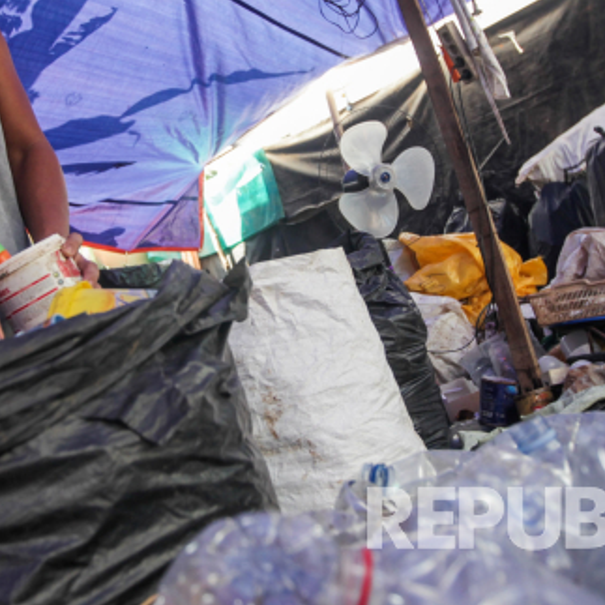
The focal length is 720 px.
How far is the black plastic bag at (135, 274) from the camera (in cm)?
151.2
